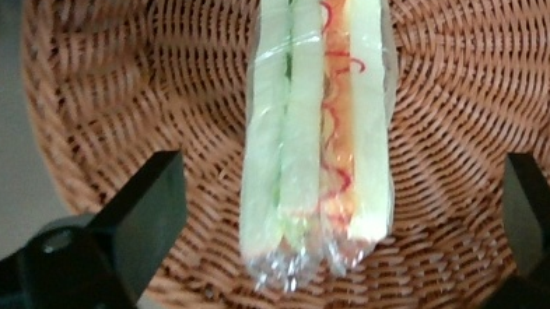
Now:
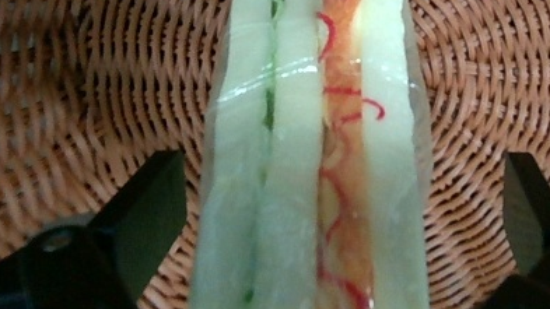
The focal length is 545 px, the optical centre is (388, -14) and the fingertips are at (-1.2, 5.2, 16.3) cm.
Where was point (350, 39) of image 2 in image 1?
[342, 19]
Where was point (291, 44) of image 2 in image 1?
[303, 22]
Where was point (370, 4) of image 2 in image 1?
out of view
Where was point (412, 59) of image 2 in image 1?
[385, 32]
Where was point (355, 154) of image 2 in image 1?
[344, 92]
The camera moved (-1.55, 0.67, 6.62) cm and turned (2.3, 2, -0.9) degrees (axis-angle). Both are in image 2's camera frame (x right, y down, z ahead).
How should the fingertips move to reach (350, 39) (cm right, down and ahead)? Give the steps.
In image 1: (342, 19)
Lens distortion: small
Corrected for the turn = (342, 19) rotated by (-2.3, -2, 0.9) degrees = (322, 40)
Disparity in x = 322 - 350 = -28 px
Pixels from centre = 322 - 388 = -66 px
Depth = (focal length × move right - pixels from centre × move ahead) / disparity = (545 × (-1.55) - (-66) × 6.62) / (-28) = (-844.75 - (-436.92)) / (-28) = -407.83 / (-28) = 14.6 cm
Right of the camera = (x - centre x) × depth / focal length = (350 - 388) × 14.6 / 545 = -1.0 cm
Down from the camera = (y - centre y) × depth / focal length = (39 - (-14)) × 14.6 / 545 = 1.4 cm
From the fingertips = (right, down, depth) - fingertips = (-1.0, 1.4, 14.6) - (-1.2, 5.2, 16.3) = (0.2, -3.8, -1.7) cm
Between the fingers? no
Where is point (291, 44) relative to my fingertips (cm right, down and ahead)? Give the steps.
In image 1: (303, 22)
Lens distortion: small
Corrected for the turn = (303, 22) rotated by (-2.3, -2, 0.9) degrees = (282, 43)
Disparity in x = 282 - 291 = -9 px, too small to triangulate
Estimated depth ≈ 14.5 cm
Right of the camera = (x - centre x) × depth / focal length = (291 - 388) × 14.5 / 545 = -2.6 cm
Down from the camera = (y - centre y) × depth / focal length = (44 - (-14)) × 14.5 / 545 = 1.5 cm
From the fingertips = (right, down, depth) - fingertips = (-2.6, 1.5, 14.5) - (-1.2, 5.2, 16.3) = (-1.4, -3.7, -1.8) cm
Between the fingers? no
